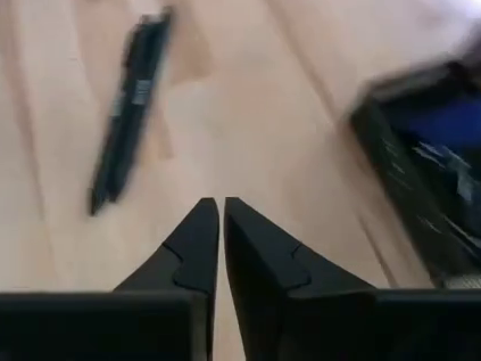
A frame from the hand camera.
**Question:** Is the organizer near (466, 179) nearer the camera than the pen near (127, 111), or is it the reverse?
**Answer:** The organizer, I think.

